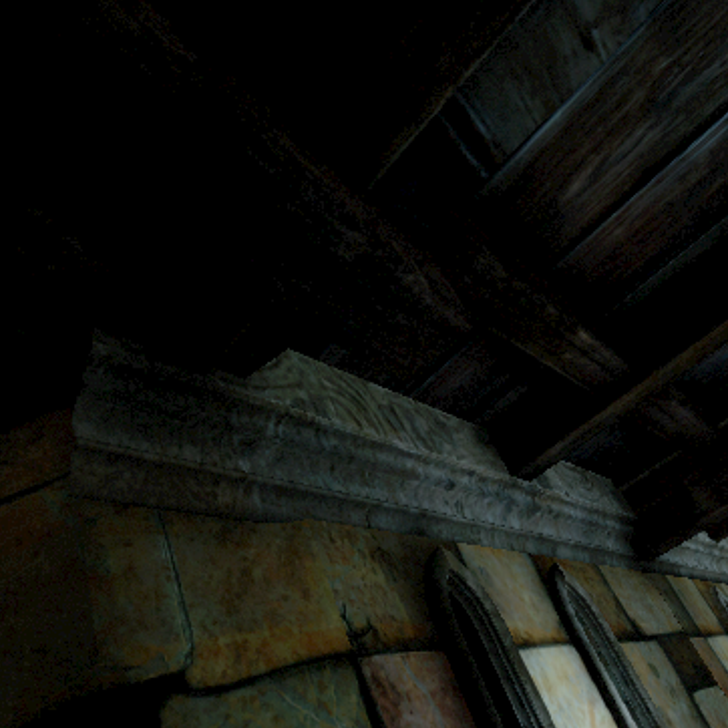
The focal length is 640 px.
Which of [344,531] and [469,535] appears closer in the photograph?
[344,531]

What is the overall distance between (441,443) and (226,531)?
3.69 feet

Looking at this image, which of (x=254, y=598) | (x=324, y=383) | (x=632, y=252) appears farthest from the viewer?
(x=632, y=252)

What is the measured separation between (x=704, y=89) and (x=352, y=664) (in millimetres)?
1959

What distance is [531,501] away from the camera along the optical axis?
3071 millimetres

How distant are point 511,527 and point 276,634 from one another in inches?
62.3

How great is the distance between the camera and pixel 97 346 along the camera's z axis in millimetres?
1542

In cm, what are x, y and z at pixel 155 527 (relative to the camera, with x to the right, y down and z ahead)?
(-53, 43, 160)

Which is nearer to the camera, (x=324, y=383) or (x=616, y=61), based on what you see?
(x=616, y=61)

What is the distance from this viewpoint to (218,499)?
172 cm

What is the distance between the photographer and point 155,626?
1405 mm

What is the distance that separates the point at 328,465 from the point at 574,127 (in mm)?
1249

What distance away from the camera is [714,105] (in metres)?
2.11

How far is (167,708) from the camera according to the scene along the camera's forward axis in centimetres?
128

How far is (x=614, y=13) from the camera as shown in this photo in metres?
1.48

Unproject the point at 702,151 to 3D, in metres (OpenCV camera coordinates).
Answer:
(1.11, -0.67, 2.24)

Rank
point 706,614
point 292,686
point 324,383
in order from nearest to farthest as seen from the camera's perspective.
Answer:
point 292,686 → point 324,383 → point 706,614

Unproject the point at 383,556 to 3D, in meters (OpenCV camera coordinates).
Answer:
(0.06, 0.65, 2.09)

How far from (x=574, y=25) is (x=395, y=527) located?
1549mm

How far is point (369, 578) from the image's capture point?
195 centimetres

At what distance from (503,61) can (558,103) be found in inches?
8.0

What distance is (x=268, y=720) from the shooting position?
1.39 m

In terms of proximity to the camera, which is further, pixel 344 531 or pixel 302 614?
pixel 344 531
